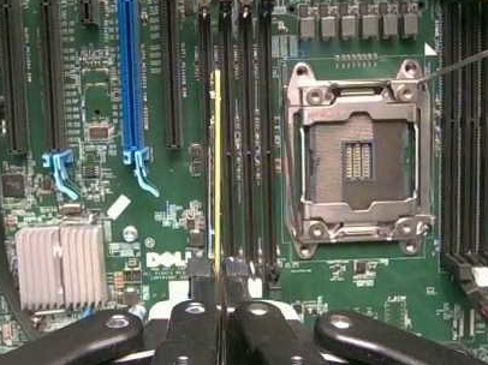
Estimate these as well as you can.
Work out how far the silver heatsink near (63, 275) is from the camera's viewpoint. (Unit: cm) approx. 24.9 cm
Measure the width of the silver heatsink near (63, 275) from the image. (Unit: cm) approx. 4.4 cm
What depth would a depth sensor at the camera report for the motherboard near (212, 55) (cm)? approx. 24.3 cm
